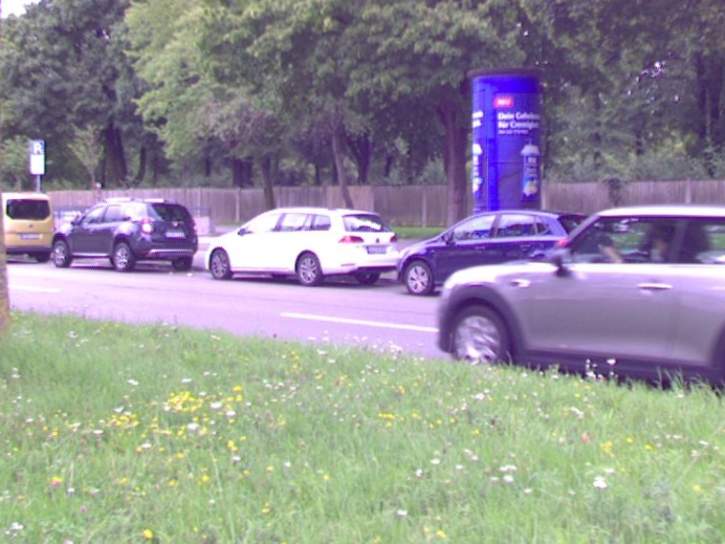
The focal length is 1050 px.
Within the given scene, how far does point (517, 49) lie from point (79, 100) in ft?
156

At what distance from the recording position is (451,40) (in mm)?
23394

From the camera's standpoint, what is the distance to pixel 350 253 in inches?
757

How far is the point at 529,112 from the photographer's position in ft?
66.4

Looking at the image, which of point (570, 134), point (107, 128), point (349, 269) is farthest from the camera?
point (107, 128)

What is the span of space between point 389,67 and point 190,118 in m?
17.7

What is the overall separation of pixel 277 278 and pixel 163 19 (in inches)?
1123

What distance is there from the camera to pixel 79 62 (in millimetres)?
66933

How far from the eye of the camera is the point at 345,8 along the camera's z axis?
2423 centimetres

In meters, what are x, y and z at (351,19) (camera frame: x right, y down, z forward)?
(-0.24, -5.92, 24.85)

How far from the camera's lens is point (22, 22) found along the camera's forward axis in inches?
2667

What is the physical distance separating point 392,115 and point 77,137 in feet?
95.0

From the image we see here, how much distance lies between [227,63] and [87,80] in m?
41.9

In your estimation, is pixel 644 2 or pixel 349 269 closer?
pixel 644 2

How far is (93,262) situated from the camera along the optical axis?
26.5 metres

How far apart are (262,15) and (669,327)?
20047 millimetres

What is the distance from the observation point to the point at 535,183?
67.2 ft

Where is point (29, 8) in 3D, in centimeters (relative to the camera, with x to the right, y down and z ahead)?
(-2093, -1618, 6635)

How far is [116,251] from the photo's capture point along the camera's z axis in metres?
24.3

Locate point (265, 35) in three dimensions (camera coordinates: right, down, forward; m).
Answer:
(-2.50, -5.98, 26.95)

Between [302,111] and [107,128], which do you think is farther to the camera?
[107,128]

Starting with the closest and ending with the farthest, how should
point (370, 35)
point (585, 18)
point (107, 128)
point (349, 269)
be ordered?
point (585, 18)
point (349, 269)
point (370, 35)
point (107, 128)

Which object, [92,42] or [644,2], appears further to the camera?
[92,42]
